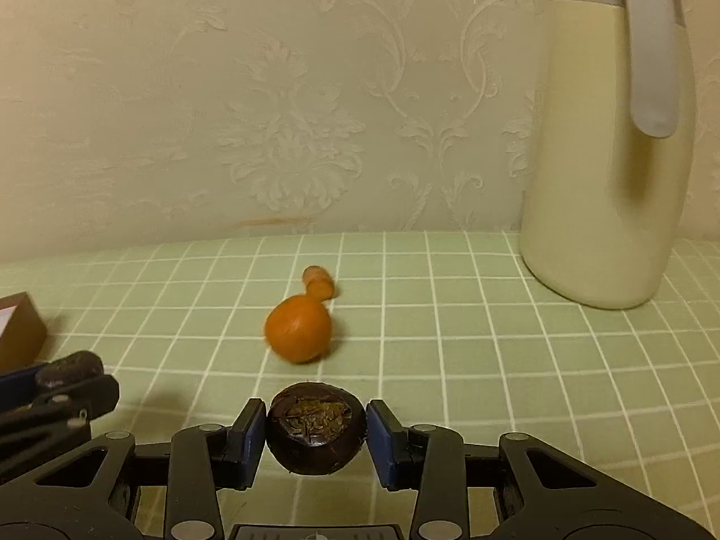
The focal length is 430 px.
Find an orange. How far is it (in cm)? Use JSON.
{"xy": [299, 326], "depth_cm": 24.1}
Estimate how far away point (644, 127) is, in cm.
14.4
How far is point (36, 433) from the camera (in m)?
0.118
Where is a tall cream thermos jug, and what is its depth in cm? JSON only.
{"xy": [606, 192], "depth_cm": 20.9}
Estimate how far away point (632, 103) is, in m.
0.142
